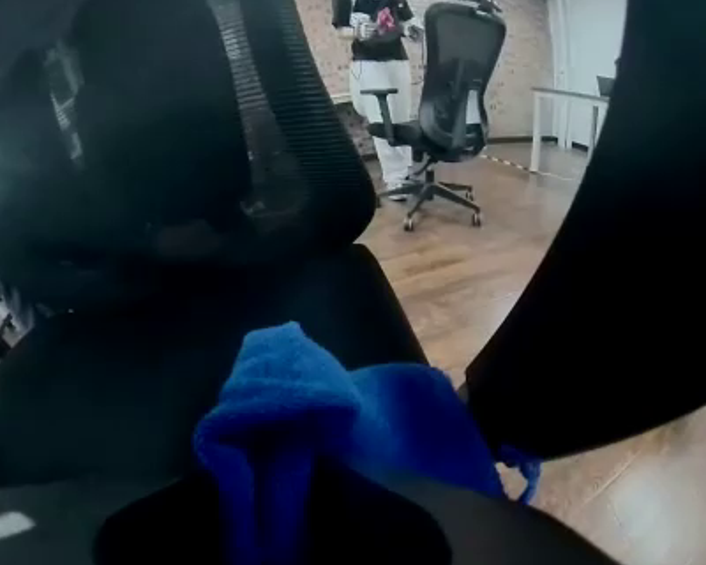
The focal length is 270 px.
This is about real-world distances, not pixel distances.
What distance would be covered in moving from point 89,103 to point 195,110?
0.315 feet

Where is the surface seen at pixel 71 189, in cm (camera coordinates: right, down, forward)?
(-24.9, -9.9, 15.6)

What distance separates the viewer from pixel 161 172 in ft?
0.591

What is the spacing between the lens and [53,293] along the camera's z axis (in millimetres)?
194

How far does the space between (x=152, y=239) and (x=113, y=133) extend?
0.333 ft

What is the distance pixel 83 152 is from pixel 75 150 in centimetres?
1.1

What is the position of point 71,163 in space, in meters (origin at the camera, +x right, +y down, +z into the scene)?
(-0.236, -0.120, 0.146)

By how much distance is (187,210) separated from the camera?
0.204 metres

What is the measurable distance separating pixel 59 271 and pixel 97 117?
0.606 ft

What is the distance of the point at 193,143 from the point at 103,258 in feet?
0.511

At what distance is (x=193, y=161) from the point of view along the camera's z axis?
0.185 metres

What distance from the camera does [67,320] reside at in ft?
0.716

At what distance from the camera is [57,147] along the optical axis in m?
0.135

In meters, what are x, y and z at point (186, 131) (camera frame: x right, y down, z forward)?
(-0.122, -0.124, 0.171)

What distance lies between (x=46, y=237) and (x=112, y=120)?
156mm

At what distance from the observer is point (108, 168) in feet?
0.527

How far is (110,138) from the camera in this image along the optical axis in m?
0.149

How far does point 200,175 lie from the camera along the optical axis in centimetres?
19.3
